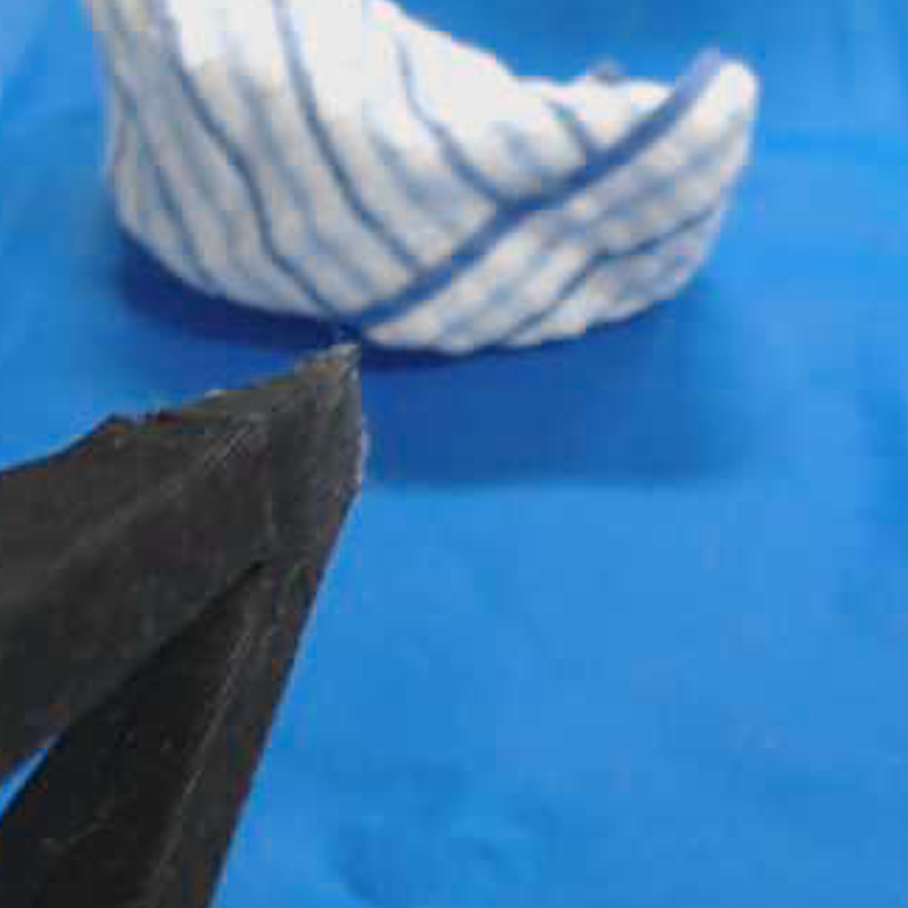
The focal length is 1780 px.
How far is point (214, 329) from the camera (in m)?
0.459
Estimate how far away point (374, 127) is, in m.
0.430
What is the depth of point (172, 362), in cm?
44.7
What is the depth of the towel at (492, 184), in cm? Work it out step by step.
Physical size ≈ 15.3 cm
Edges: (109, 95), (714, 237)
Size in the image = √((714 − 109)² + (237 − 95)²) = 621 px
Distance = focal length × physical size ÷ size in the image = 1780 × 15.3 ÷ 621 = 43.9 cm
